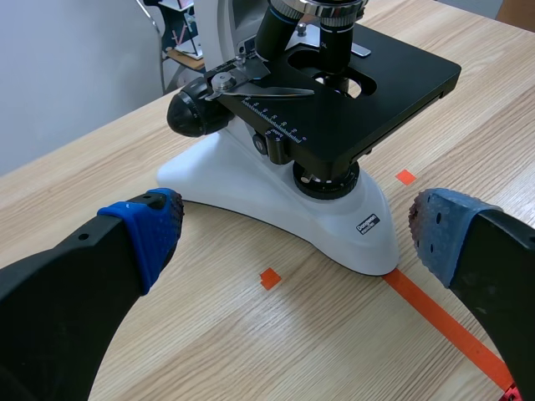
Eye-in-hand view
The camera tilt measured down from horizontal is 52 degrees.
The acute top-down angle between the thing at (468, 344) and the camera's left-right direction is 53 degrees.
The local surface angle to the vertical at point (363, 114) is 88 degrees.
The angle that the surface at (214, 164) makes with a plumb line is 69 degrees.
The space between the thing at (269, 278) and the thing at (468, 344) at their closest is 10.7 cm.
